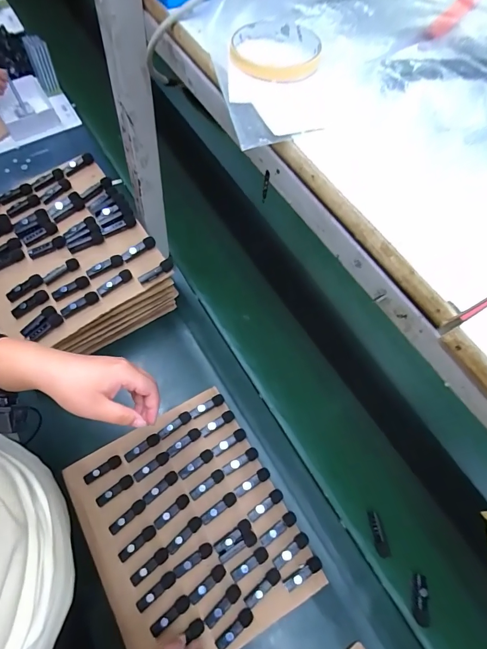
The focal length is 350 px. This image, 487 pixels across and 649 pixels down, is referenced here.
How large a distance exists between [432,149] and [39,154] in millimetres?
937

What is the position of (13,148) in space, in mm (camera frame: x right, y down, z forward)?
(-605, -460, 884)

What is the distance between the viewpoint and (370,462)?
0.741m

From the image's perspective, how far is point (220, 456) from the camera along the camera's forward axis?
0.586 metres

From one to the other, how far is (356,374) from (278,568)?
0.395m

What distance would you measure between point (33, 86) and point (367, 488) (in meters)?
1.294

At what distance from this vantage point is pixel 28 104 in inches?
36.13

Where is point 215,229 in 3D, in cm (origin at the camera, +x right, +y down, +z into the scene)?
(-7.9, -24.9, 92.9)

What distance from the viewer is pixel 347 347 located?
77.4 cm

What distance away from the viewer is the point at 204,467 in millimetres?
576

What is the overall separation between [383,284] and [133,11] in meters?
0.394

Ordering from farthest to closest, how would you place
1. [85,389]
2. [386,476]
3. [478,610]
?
[386,476] > [478,610] > [85,389]

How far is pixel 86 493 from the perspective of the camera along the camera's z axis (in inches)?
21.36

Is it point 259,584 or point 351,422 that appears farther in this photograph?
point 351,422

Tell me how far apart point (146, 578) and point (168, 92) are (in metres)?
1.033

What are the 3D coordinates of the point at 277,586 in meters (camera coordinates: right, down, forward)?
(0.049, 0.393, 0.516)

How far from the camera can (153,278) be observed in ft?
1.957

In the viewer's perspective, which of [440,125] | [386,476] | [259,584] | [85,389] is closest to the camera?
[440,125]

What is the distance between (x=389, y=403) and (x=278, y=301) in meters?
0.311

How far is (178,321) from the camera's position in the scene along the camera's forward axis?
2.312 ft

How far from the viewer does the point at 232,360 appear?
0.689 m

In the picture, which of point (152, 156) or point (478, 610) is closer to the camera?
point (152, 156)

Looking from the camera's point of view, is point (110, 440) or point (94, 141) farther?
point (94, 141)
